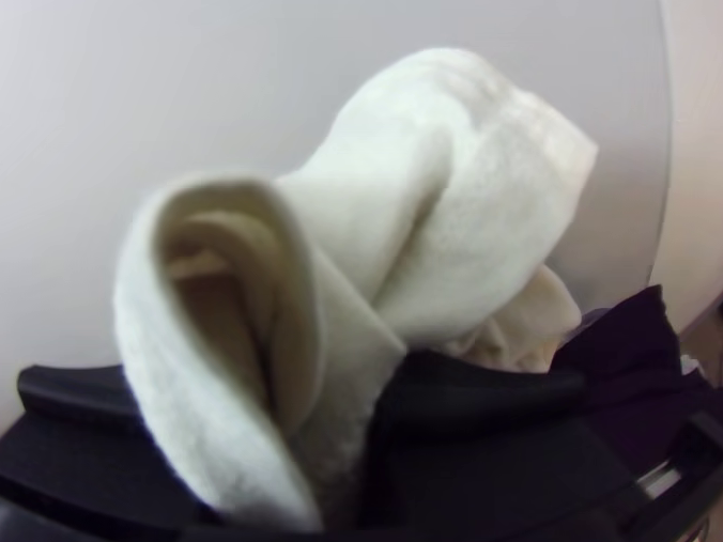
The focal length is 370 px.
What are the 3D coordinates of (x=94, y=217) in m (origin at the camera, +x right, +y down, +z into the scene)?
(-0.277, -0.050, 0.307)

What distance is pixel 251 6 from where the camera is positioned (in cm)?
22.5

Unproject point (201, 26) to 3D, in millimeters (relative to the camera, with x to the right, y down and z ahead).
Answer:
(-122, -195, 224)

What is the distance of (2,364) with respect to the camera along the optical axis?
1.407 feet

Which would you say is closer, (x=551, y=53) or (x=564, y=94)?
(x=551, y=53)

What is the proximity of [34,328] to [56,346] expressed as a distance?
1.80 inches

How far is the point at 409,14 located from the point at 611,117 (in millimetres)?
287

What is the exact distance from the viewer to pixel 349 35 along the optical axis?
0.26m

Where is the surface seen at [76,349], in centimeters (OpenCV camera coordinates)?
(-41.8, 13.4, 42.2)

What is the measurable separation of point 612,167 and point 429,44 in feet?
1.00

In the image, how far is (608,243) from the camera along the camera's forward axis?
467 mm

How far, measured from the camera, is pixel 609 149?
371 mm

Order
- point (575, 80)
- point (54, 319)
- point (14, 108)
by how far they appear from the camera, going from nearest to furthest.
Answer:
point (14, 108) < point (575, 80) < point (54, 319)

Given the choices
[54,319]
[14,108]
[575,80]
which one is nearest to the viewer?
[14,108]

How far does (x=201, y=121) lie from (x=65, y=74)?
14.6 centimetres

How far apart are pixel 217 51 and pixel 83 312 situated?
0.38 meters

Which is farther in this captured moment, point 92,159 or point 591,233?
point 591,233

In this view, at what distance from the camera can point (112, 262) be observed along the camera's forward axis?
1.133ft

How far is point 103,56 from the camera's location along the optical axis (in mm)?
214

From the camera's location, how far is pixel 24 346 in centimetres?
40.8

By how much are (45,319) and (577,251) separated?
76.6 cm

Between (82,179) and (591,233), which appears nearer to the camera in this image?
(82,179)

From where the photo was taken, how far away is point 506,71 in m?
0.30
